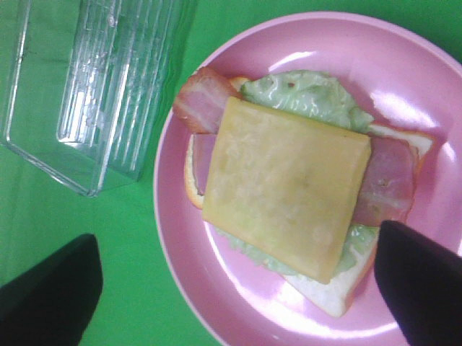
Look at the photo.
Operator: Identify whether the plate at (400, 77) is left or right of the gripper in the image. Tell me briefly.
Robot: To center on the plate at (400, 77), the arm must translate right.
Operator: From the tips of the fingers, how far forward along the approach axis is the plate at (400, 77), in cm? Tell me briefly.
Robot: The gripper's remaining advance to be level with the plate at (400, 77) is 9.0 cm.
